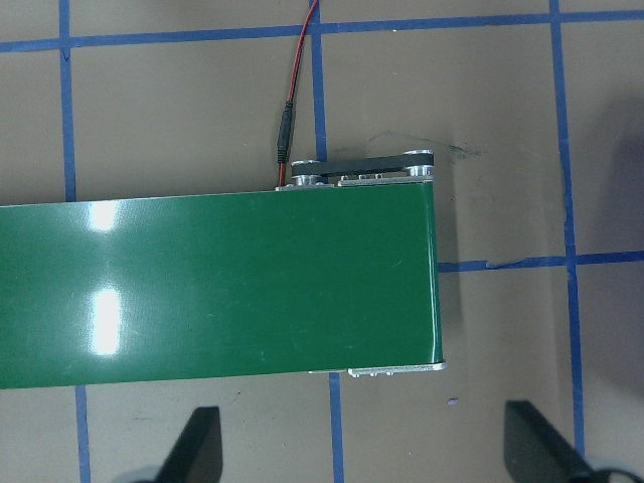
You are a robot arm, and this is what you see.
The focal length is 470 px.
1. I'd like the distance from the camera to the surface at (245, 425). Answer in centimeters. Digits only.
44.9
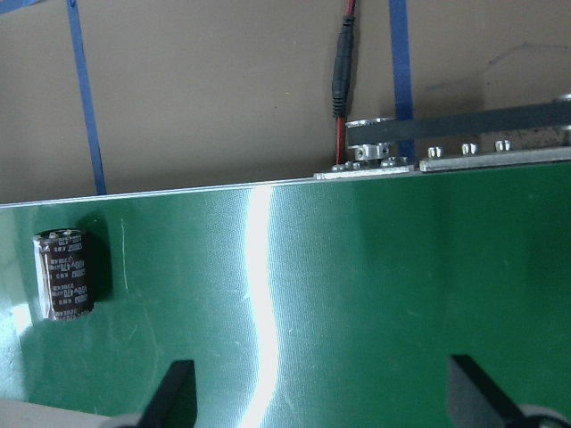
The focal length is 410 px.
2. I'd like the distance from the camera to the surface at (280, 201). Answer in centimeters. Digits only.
21.5
